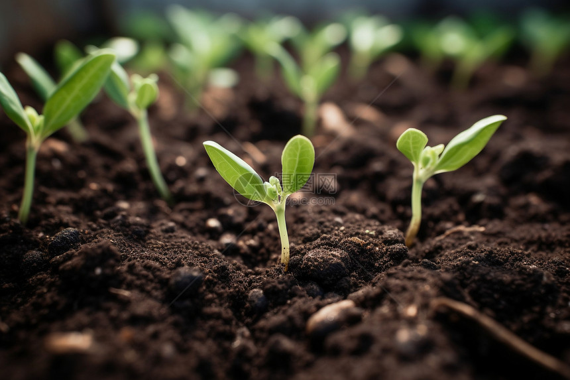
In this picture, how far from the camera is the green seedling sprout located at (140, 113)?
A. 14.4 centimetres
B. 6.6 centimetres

A. 14.4 centimetres

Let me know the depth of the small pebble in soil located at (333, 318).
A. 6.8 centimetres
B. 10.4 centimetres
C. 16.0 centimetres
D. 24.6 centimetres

B. 10.4 centimetres

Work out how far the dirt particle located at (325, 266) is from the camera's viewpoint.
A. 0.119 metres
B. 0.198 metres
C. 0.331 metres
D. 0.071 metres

A. 0.119 metres

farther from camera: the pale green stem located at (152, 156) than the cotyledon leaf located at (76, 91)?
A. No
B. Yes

B. Yes

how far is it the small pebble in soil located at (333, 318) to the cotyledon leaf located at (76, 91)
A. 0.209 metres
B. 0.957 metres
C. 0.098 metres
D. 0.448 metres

C. 0.098 metres

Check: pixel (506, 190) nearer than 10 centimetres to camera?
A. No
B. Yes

A. No

